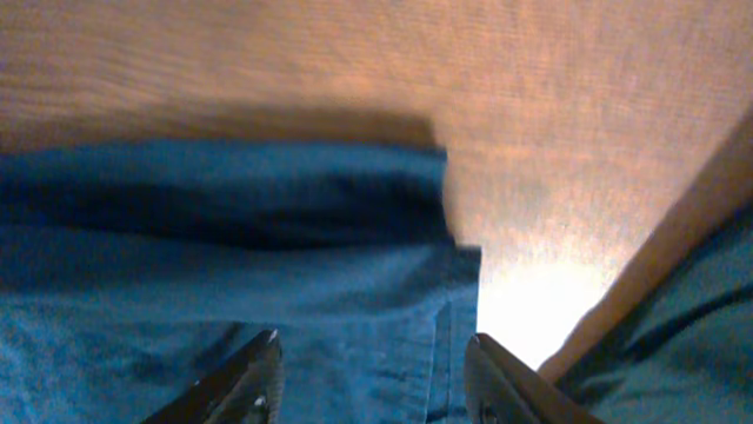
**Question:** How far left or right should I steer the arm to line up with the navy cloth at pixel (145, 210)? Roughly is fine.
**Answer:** 12 centimetres to the left

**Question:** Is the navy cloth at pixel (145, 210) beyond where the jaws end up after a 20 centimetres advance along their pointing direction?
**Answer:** nope

